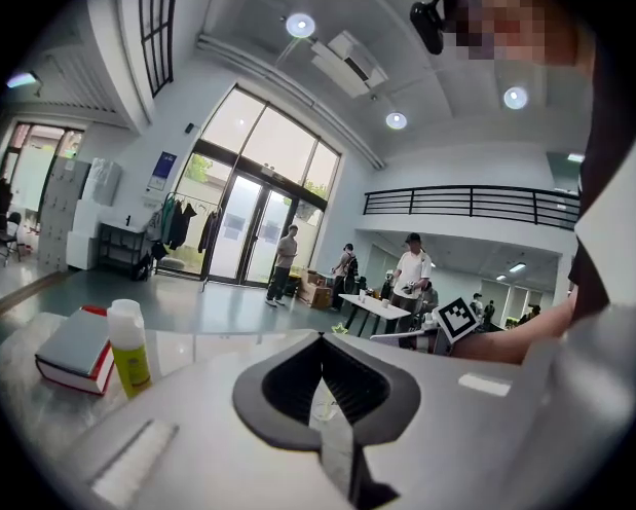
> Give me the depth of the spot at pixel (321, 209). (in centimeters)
~417.1 cm
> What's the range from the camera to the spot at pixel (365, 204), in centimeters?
~480.3 cm
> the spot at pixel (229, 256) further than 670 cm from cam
No
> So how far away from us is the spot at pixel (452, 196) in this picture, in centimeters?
~290.4 cm
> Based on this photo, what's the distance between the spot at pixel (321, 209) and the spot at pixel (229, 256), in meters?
~2.599 m
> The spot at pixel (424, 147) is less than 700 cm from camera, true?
Yes
